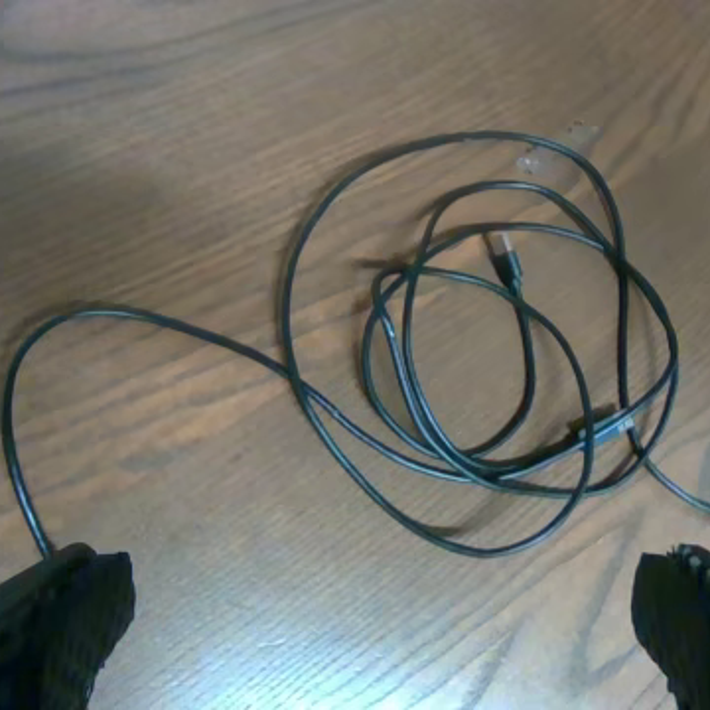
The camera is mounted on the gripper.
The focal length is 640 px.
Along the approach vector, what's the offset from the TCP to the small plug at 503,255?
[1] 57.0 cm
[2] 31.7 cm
[2]
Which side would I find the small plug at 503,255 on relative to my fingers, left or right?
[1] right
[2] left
[1]
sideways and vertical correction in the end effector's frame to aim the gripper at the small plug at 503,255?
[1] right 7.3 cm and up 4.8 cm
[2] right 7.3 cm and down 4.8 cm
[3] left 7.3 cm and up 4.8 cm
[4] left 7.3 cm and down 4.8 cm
[2]
